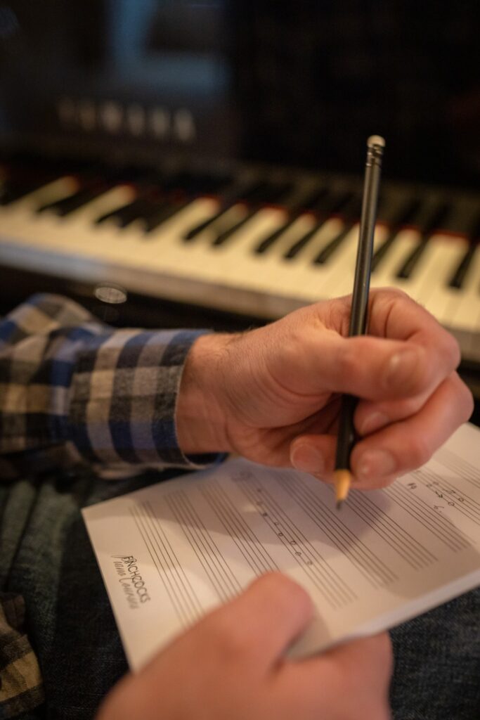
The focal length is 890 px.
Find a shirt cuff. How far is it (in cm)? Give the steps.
Pixel: (130, 401)
Opposite edges: (124, 474), (138, 331)
Size in the image = sqrt((138 - 124)^2 + (474 - 331)^2) = 144 px
Real size ≈ 7.6 cm
Depth = focal length * real size / size in the image = 890 * 7.6 / 144 = 47.0 cm
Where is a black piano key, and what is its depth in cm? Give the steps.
Pixel: (185, 196)
Opposite edges: (144, 222), (229, 175)
Size in the image = sqrt((229 - 144)^2 + (222 - 175)^2) = 97 px
Real size ≈ 7.8 cm
Depth = focal length * real size / size in the image = 890 * 7.8 / 97 = 71.6 cm
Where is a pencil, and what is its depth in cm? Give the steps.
Pixel: (358, 308)
Opposite edges: (337, 507), (378, 136)
Size in the image = sqrt((378 - 337)^2 + (507 - 136)^2) = 373 px
Real size ≈ 15.5 cm
Depth = focal length * real size / size in the image = 890 * 15.5 / 373 = 37.0 cm
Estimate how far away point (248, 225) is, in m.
0.674
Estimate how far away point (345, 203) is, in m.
0.669
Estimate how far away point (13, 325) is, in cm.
52.7
